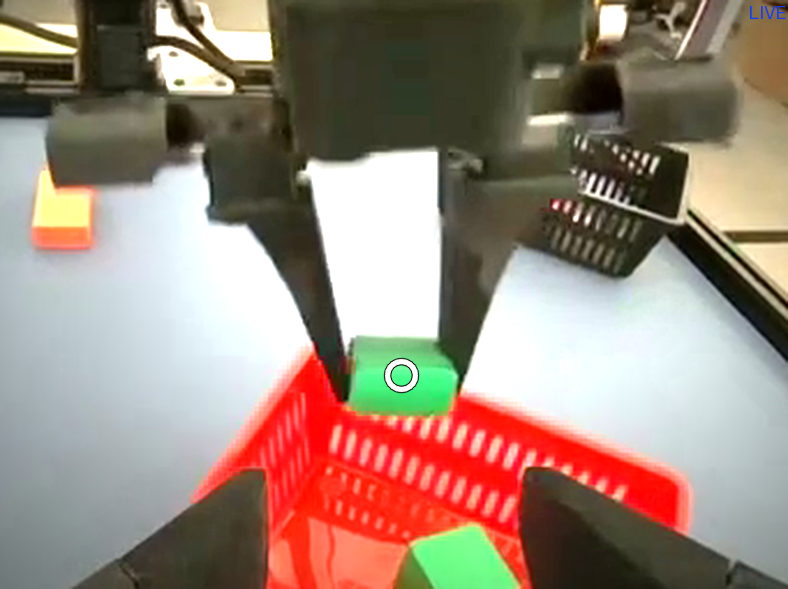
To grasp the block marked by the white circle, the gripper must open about 3.4 cm.
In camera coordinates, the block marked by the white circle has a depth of 23.2 cm.
